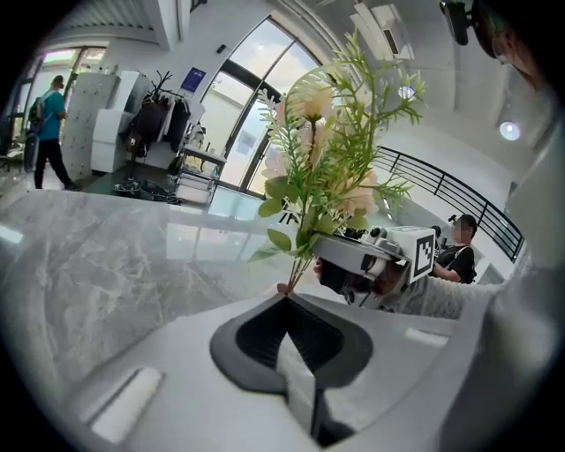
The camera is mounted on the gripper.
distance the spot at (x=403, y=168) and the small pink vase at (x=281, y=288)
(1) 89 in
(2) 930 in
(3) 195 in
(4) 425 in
3

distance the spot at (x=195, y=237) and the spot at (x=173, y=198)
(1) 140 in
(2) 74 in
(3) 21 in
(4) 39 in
2

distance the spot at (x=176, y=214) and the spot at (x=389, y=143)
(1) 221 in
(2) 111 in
1

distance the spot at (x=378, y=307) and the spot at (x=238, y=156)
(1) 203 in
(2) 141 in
2

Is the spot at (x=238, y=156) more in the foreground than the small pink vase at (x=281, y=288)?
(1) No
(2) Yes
1

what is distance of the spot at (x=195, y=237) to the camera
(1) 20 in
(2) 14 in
2

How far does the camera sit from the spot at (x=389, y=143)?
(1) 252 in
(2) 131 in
2

